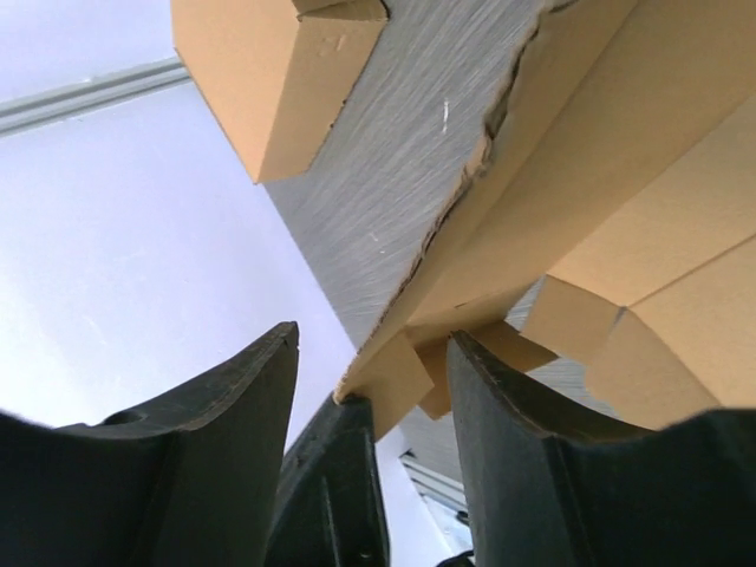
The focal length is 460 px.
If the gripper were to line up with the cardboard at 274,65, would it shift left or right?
left
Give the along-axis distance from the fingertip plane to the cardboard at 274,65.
0.249 metres
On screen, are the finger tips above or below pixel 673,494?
above
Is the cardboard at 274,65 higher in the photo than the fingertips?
yes
